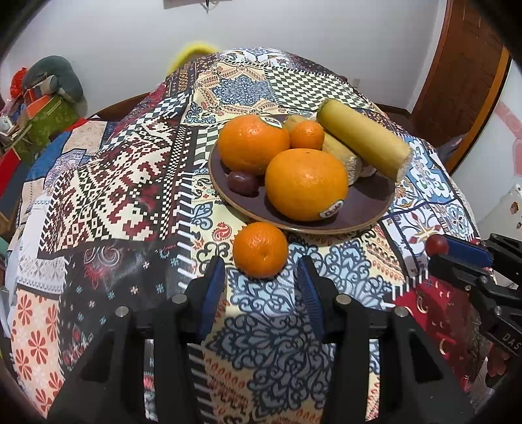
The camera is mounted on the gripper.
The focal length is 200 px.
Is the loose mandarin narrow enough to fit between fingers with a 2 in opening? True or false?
true
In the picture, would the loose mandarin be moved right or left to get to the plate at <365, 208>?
right
